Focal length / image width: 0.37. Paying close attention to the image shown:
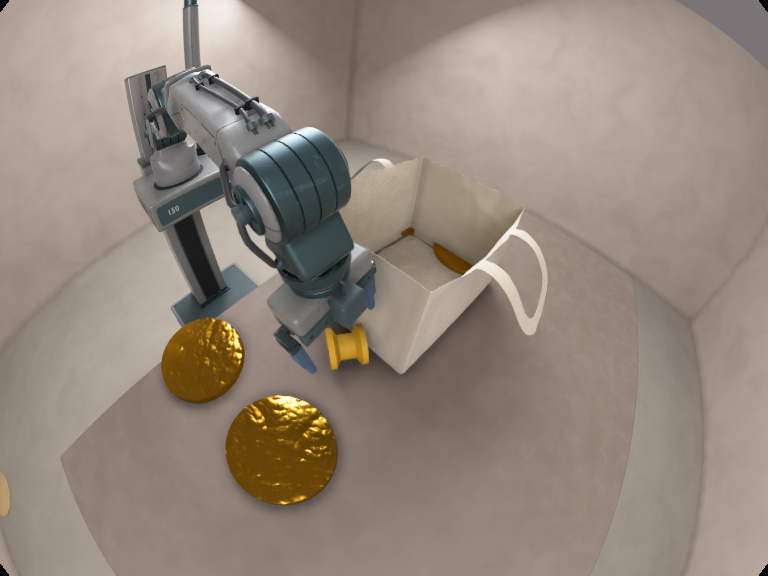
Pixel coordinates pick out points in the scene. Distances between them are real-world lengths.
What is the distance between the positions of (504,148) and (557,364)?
2.588 metres

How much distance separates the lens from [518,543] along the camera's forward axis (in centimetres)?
28.2

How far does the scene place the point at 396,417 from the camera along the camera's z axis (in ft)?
1.410

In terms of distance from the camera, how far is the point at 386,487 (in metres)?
0.350

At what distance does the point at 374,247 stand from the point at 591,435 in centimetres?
65.1

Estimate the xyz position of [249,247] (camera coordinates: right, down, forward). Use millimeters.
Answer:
(-96, -29, 186)

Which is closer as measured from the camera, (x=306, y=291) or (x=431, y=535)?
(x=306, y=291)

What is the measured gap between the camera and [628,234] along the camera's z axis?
2023mm

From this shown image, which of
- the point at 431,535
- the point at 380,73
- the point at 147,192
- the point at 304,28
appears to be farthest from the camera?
the point at 380,73

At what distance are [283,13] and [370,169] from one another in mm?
1949

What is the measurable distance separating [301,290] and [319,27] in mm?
3371

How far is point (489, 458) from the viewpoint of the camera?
0.387m

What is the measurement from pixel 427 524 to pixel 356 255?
1.277ft

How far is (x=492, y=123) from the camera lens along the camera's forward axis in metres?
2.340

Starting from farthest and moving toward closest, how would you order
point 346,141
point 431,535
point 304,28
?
point 346,141, point 304,28, point 431,535

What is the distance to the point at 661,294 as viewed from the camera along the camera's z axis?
2001mm

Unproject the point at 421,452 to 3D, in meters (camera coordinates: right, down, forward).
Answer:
(0.059, 0.257, 0.392)

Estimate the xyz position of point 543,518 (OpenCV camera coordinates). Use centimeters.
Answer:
(26.3, 38.0, 30.7)

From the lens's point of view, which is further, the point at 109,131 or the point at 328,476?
the point at 109,131

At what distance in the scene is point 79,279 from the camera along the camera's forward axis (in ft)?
4.575

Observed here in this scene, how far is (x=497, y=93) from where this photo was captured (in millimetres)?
2116

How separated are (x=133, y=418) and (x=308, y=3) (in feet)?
11.221
